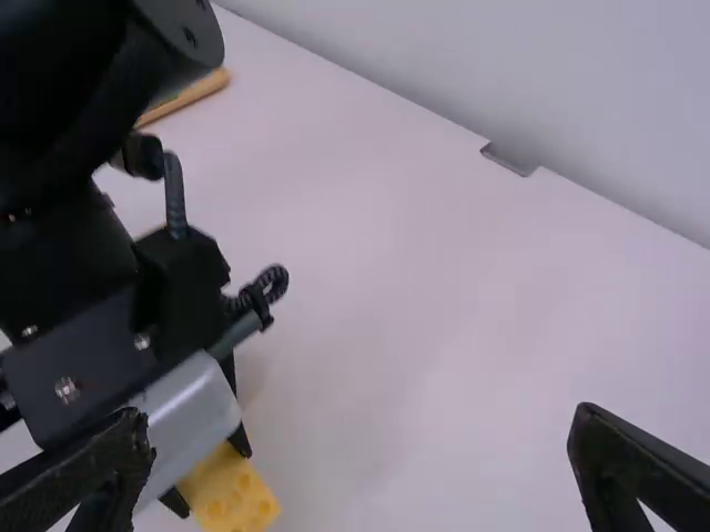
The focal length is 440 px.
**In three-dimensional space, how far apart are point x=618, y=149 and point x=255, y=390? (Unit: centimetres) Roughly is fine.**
43 cm

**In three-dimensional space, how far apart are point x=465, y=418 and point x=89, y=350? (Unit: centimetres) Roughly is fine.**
26 cm

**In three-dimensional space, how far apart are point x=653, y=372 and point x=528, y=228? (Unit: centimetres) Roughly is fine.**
17 cm

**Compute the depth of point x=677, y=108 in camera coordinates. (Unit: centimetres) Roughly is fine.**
39 cm

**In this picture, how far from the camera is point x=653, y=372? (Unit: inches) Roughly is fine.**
13 in

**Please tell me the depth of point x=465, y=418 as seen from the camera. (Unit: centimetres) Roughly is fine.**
32 cm

